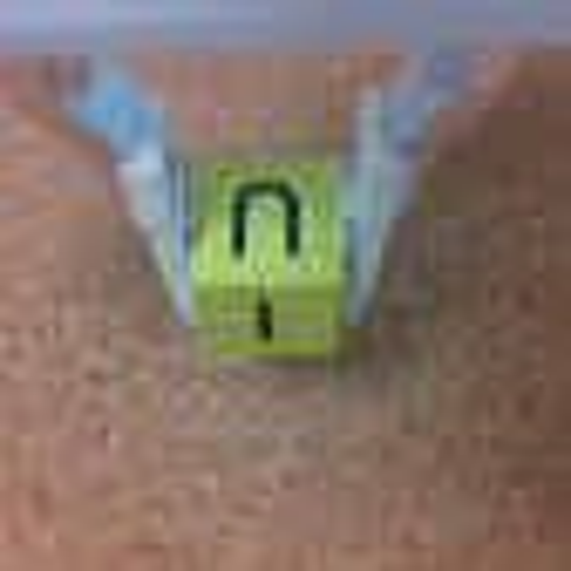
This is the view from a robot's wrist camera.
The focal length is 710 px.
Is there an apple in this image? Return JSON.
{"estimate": false}
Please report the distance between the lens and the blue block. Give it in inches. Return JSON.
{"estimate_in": null}
